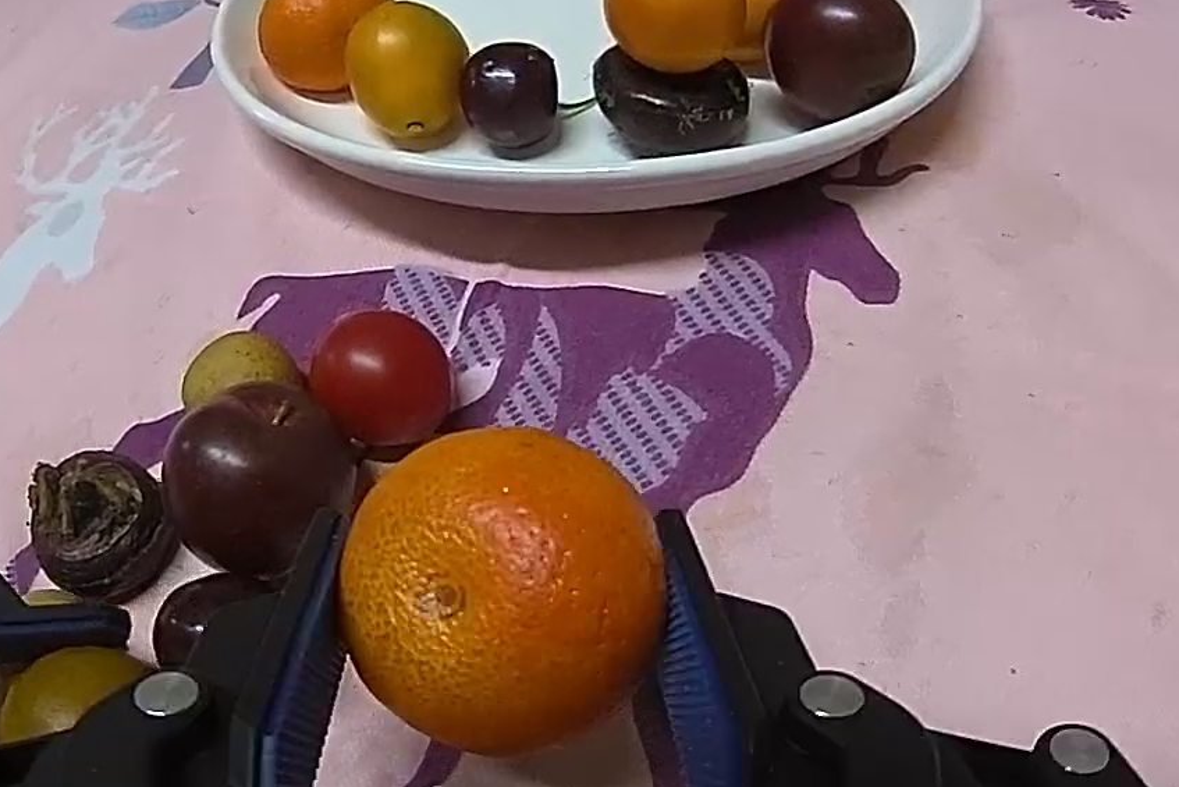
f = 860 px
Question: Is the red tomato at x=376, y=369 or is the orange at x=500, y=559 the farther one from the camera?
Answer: red tomato

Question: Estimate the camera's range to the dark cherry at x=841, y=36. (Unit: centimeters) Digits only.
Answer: 19.8

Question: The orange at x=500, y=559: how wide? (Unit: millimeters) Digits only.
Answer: 40

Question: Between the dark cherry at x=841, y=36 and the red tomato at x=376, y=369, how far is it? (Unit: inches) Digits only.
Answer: 5.5

